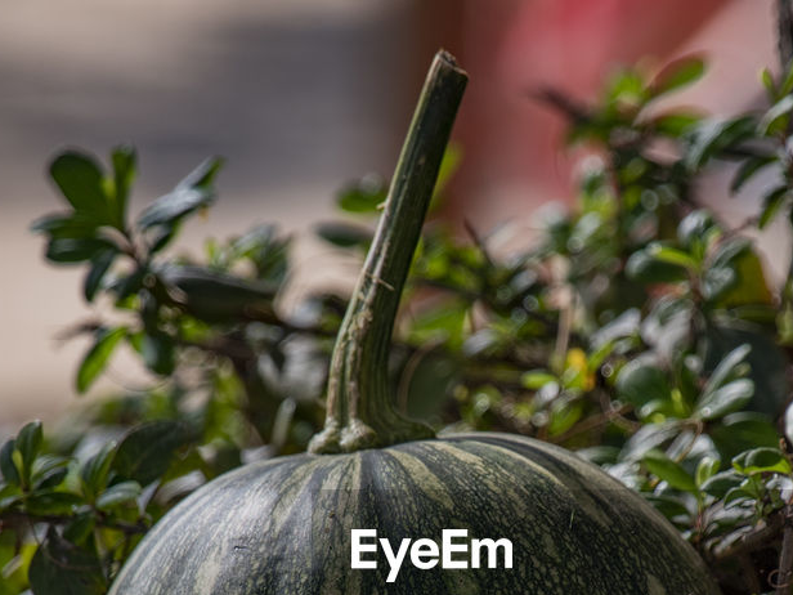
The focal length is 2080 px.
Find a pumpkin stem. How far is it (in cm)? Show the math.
Pixel: (386, 283)
Edges: (343, 452), (446, 53)
Span in the image = sqrt((446 - 343)^2 + (452 - 53)^2) = 412 px
True span: about 12.9 cm
Depth = focal length * true span / span in the image = 2080 * 12.9 / 412 = 65.1 cm
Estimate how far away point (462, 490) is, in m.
0.62
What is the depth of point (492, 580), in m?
0.60
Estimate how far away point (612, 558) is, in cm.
61.8
